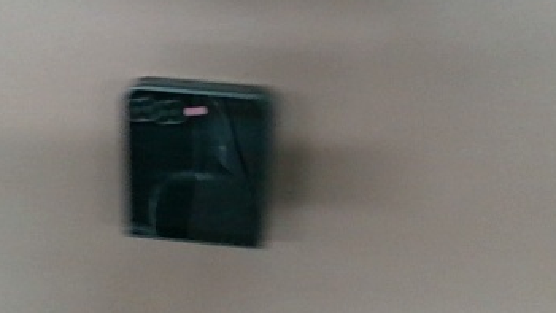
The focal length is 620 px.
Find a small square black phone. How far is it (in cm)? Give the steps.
Position in the image: (197, 162)
Edge pixels: (190, 240), (202, 81)
Size in the image = sqrt((202 - 190)**2 + (240 - 81)**2) = 159 px
Physical size ~ 8.2 cm
Distance from the camera = focal length * physical size / size in the image = 620 * 8.2 / 159 = 32.0 cm
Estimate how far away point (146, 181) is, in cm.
30.5
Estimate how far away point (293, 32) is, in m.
0.281
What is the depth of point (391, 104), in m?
0.289
